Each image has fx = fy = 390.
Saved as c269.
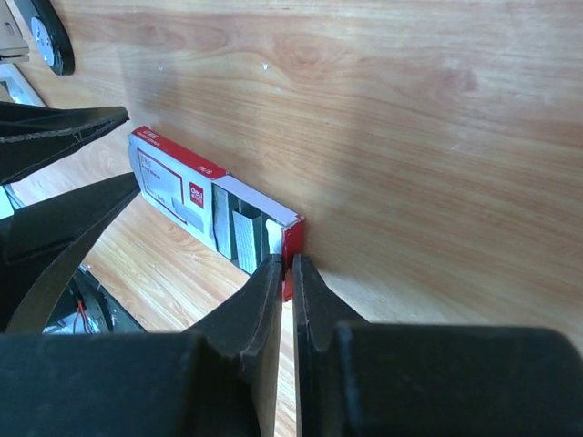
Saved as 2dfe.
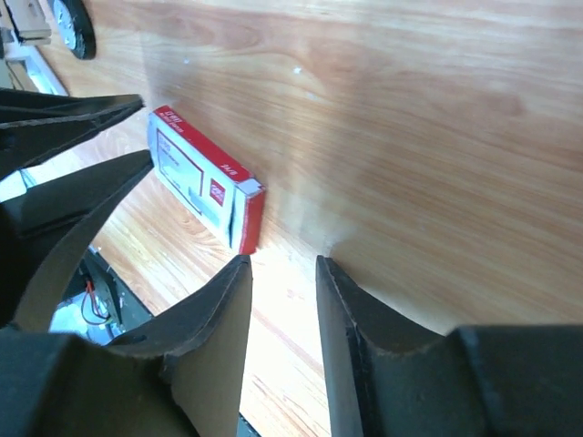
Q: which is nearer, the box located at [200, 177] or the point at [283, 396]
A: The box located at [200, 177].
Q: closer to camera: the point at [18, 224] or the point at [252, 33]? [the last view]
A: The point at [252, 33].
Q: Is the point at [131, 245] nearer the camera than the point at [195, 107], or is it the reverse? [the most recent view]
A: The point at [195, 107].
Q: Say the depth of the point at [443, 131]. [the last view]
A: About 98 mm.
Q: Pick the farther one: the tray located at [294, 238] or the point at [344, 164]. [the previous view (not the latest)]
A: The tray located at [294, 238].
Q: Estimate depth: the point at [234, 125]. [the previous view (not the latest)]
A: About 152 mm.
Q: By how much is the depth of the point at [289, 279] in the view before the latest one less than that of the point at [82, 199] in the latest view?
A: 26 mm.
